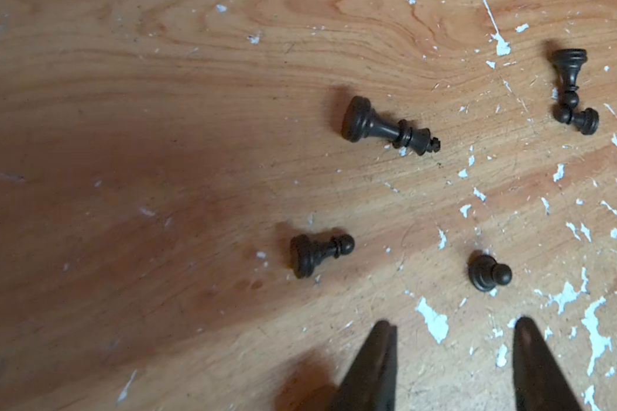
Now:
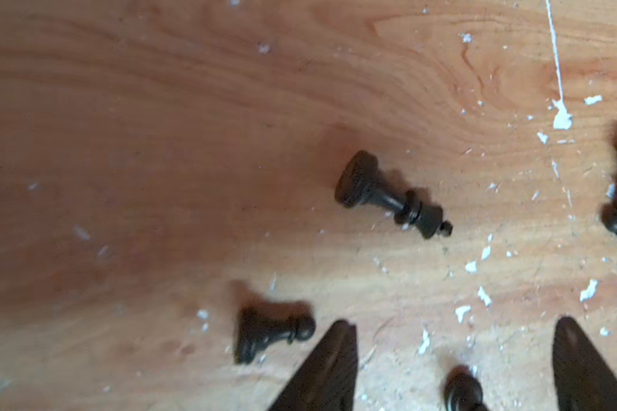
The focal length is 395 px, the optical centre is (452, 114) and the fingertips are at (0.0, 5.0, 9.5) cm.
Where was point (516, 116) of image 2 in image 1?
[466, 52]
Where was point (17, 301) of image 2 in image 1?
[108, 276]
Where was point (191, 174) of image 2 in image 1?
[223, 148]
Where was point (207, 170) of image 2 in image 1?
[235, 142]
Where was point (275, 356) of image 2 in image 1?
[328, 275]
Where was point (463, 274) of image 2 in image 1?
[459, 180]
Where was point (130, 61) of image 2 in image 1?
[151, 71]
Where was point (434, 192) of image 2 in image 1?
[419, 122]
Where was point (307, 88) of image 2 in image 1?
[297, 63]
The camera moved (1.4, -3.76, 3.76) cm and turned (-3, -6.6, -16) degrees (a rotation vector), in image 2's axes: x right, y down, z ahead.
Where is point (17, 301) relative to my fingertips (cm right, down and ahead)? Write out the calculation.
In image 1: (108, 276)
Lens distortion: small
Corrected for the turn = (108, 276) rotated by (3, 6.6, 16) degrees = (160, 155)
Disparity in y = 155 - 301 = -146 px
Pixels from centre = 155 - 114 = 41 px
Depth = (focal length * move down - pixels from centre * move ahead) / disparity = (395 * (-3.76) - 41 * 3.76) / (-146) = (-1485.2 - 154.16) / (-146) = -1639.36 / (-146) = 11.2 cm
Right of the camera ~ -12.4 cm
Down from the camera ~ 5.0 cm
From the fingertips = (right, down, depth) - fingertips = (-12.4, 5.0, 11.2) - (0.0, 5.0, 9.5) = (-12.4, 0.0, 1.7) cm
If I closed now, would that point be between the fingertips? no
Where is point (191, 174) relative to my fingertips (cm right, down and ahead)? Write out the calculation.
In image 1: (223, 148)
Lens distortion: small
Corrected for the turn = (223, 148) rotated by (3, 6.6, 16) degrees = (282, 71)
Disparity in y = 71 - 174 = -103 px
Pixels from centre = 71 - 114 = -43 px
Depth = (focal length * move down - pixels from centre * move ahead) / disparity = (395 * (-3.76) - (-43) * 3.76) / (-103) = (-1485.2 - (-161.68)) / (-103) = -1323.52 / (-103) = 12.8 cm
Right of the camera = (x - centre x) * depth / focal length = (191 - 452) * 12.8 / 395 = -8.5 cm
Down from the camera = (y - centre y) * depth / focal length = (174 - 114) * 12.8 / 395 = 1.9 cm
From the fingertips = (right, down, depth) - fingertips = (-8.5, 1.9, 12.8) - (0.0, 5.0, 9.5) = (-8.5, -3.1, 3.3) cm
If I closed now, would that point be between the fingertips? no
